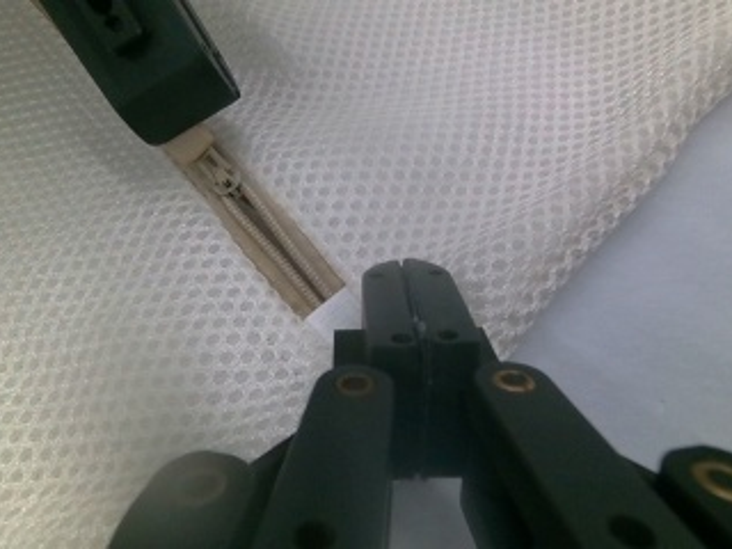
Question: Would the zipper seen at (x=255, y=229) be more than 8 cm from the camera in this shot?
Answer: Yes

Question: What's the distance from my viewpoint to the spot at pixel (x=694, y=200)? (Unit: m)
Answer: 0.129 m

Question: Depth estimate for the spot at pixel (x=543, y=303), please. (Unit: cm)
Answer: 9.6 cm

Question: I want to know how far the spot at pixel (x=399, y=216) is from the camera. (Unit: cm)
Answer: 10.9 cm

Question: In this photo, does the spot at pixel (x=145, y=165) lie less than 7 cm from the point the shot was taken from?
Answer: No

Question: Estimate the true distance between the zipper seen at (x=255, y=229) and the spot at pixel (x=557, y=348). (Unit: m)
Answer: 0.077 m

